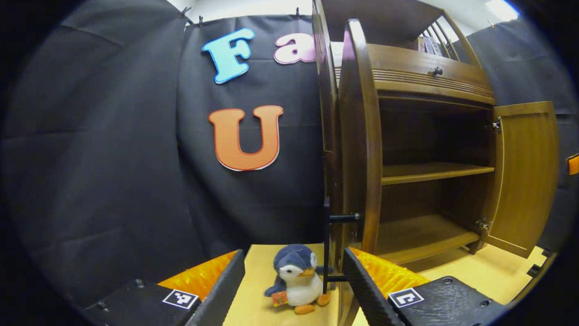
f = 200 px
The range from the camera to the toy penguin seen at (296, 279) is 34.1 centimeters.
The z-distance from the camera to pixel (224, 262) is 11.7 centimeters.
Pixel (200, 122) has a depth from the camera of 73.4 centimeters.
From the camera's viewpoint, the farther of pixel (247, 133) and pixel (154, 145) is pixel (247, 133).
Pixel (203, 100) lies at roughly 73.5 centimeters from the camera.
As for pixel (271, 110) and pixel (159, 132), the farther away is pixel (271, 110).
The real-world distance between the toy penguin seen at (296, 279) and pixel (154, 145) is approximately 63.7 centimeters.
